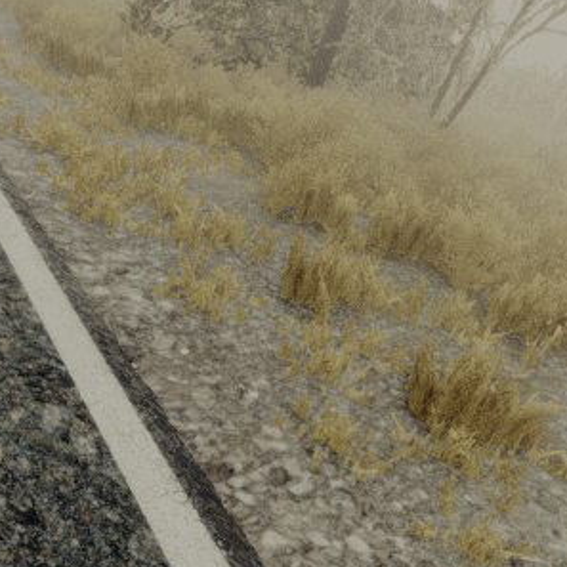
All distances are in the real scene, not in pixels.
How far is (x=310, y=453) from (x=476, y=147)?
35.0 feet

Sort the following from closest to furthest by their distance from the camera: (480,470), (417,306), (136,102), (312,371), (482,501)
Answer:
(482,501) < (480,470) < (312,371) < (417,306) < (136,102)

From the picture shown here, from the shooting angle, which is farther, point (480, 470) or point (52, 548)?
point (480, 470)

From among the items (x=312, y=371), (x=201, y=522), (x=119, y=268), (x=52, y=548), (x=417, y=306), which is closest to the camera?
(x=52, y=548)

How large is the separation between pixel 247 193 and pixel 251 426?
10.0ft

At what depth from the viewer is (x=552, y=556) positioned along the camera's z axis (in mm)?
2298

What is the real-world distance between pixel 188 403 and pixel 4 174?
2.24 meters

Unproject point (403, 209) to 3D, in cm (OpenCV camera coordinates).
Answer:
(88, -55, 484)

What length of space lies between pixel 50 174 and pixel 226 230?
1227 millimetres

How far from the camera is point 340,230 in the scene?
15.7 ft

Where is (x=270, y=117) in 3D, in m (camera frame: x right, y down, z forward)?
(-0.17, -1.60, 6.13)

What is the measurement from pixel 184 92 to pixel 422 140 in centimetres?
339

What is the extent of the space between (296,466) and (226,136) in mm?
4948

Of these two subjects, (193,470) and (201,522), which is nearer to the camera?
(201,522)

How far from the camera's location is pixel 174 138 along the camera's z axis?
6.00 metres

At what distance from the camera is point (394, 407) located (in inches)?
113

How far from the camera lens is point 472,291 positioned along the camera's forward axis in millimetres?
4746

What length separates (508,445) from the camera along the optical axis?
2894 millimetres

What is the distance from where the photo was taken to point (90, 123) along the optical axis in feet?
17.3

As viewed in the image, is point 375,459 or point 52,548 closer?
point 52,548

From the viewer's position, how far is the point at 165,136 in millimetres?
5952

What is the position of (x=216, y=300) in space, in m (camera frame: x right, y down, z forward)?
(-0.35, 0.09, 3.09)

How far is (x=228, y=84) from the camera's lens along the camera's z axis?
26.2 ft
